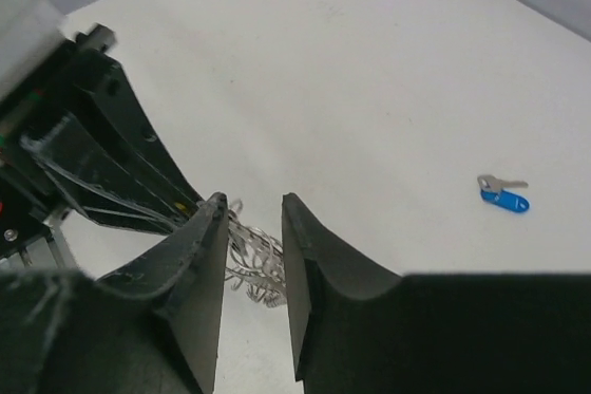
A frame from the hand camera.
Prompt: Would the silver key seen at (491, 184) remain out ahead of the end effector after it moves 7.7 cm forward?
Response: yes

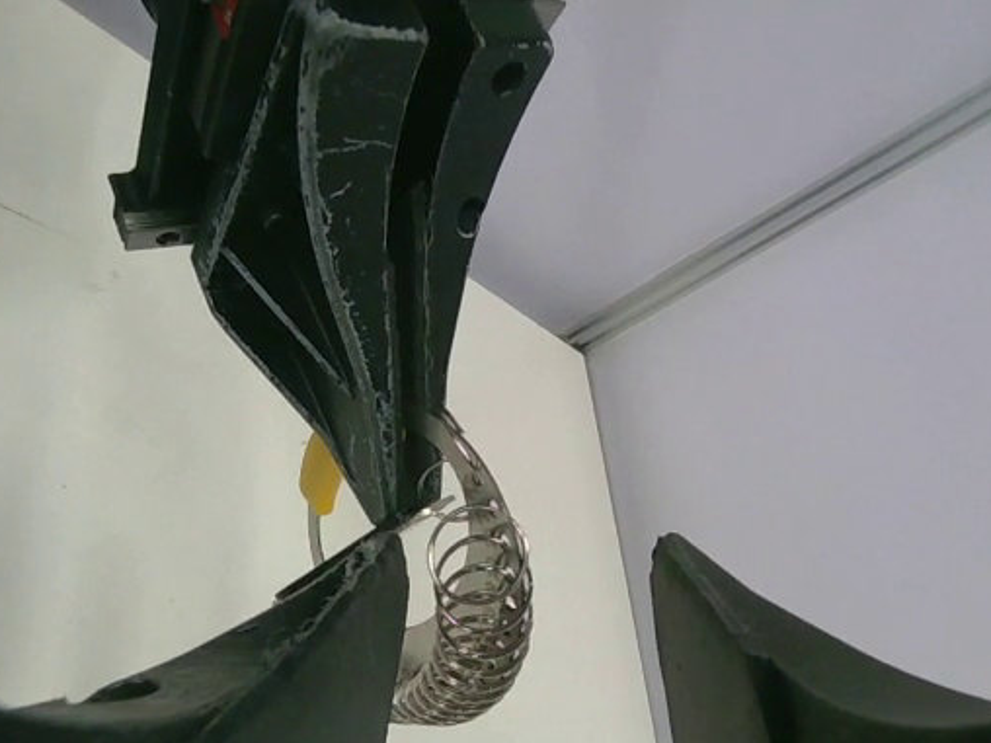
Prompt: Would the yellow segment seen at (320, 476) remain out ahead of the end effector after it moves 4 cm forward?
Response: yes

